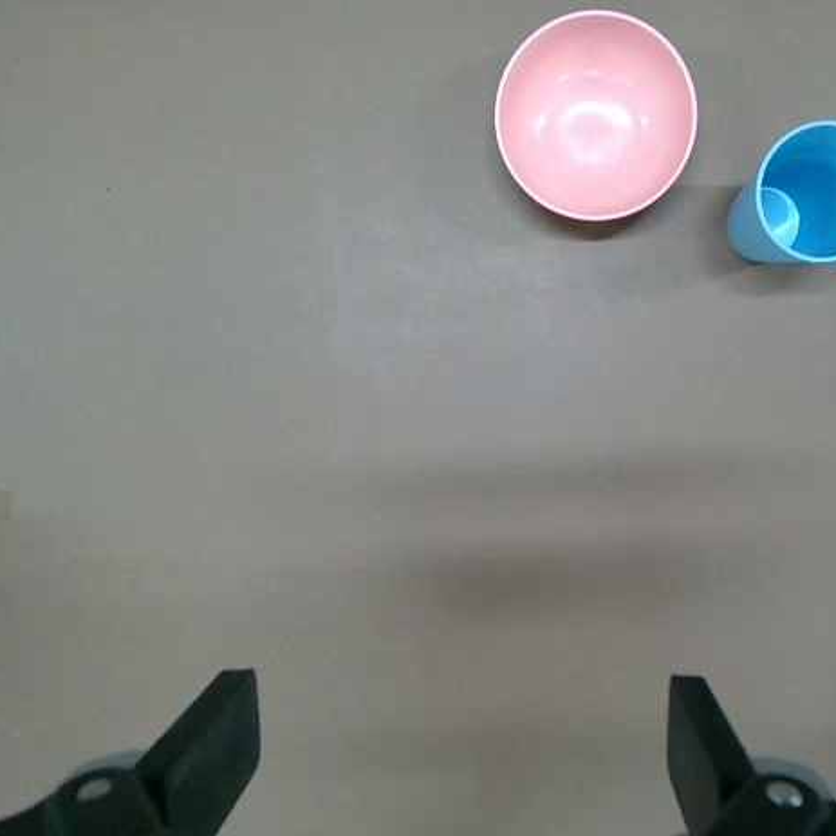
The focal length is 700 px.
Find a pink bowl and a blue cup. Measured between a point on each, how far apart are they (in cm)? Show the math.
Pink bowl: at (596, 94), depth ≈ 49.6 cm
Blue cup: at (818, 199), depth ≈ 48.4 cm
Difference in the image plane ≈ 17.2 cm
Depth difference = 49.6 - 48.4 = 1.2 cm
Total distance = √(difference in the image plane² + depth difference²) = √(17.2² + 1.2²) = 17.2 cm
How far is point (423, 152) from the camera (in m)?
0.517
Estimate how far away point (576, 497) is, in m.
0.547
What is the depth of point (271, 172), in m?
0.518
